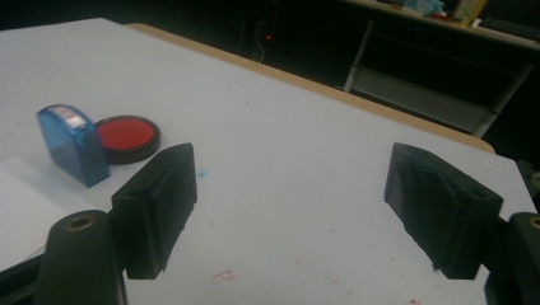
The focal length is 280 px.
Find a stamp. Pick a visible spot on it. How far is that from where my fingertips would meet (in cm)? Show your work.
Where the fingertips would meet: pixel (291, 173), depth ≈ 11.2 cm
Stamp: pixel (71, 146), depth ≈ 21.0 cm
Ahead = object depth − fingertip depth = 21.0 − 11.2 = 9.8 cm
Right of the fingertips ≈ -15.9 cm
Down from the fingertips ≈ -1.3 cm
Total distance = √(ahead² + right² + down²) = √(9.8² + (-15.9)² + (-1.3)²) = 18.7 cm
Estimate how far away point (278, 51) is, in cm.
188.0
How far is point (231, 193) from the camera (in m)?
0.25
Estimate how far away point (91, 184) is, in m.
0.23
